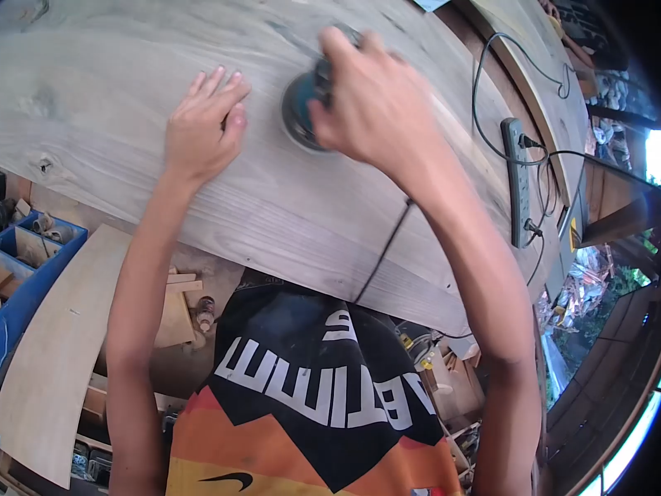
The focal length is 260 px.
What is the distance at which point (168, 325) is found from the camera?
1.040 m

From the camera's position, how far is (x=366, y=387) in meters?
0.239

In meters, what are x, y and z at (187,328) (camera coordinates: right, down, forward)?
(-0.711, 0.405, 1.090)

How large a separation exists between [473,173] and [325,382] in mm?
450

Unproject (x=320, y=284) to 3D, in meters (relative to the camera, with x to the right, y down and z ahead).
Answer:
(-0.017, 0.060, 0.415)

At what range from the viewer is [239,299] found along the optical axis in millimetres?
465

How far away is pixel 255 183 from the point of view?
317 millimetres

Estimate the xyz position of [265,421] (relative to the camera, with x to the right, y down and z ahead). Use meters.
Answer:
(-0.051, 0.149, 0.177)

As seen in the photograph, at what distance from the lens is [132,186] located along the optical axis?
244 mm

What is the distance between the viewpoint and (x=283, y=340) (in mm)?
325

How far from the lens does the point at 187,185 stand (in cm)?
24.4

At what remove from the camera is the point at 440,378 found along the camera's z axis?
196.7 centimetres

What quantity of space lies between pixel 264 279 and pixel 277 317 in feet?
0.553

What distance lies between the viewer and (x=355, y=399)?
0.752ft

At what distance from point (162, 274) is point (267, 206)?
0.538 feet

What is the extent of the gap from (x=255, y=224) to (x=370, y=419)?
27.7 centimetres
